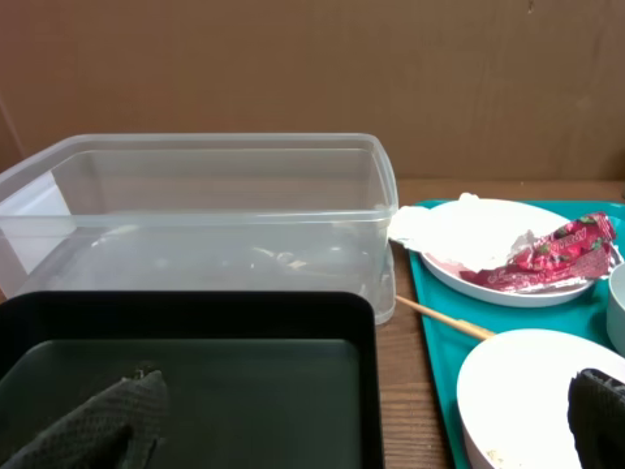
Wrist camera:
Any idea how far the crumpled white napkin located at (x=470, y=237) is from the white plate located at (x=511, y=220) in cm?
about 6.0 cm
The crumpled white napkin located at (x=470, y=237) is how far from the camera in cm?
about 46.3 cm
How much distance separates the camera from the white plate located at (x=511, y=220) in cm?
about 48.6 cm
